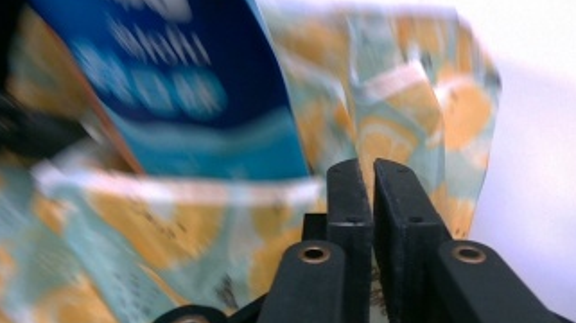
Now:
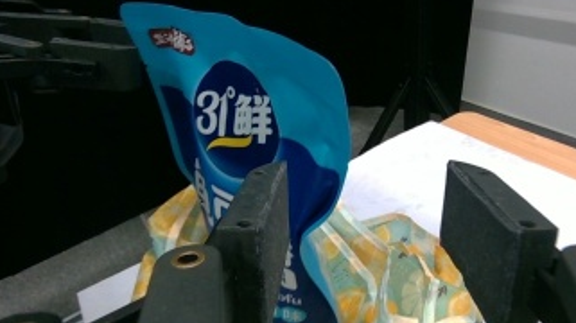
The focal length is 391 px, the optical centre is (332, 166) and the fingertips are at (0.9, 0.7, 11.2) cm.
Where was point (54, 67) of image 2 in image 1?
out of view
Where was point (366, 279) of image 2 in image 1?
[320, 81]
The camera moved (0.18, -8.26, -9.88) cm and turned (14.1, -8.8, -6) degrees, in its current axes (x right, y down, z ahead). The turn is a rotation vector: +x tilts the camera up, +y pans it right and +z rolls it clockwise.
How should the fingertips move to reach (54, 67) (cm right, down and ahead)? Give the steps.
Match in image 1: out of view, so can't triangulate
Depth ~ 21.7 cm
Right of the camera ~ -15.6 cm
Down from the camera ~ -5.6 cm
Offset = (right, down, depth) - fingertips = (-15.6, -5.6, 21.7) - (0.9, 0.7, 11.2) = (-16.5, -6.3, 10.5) cm
If I closed now, would that point be between the fingertips? no
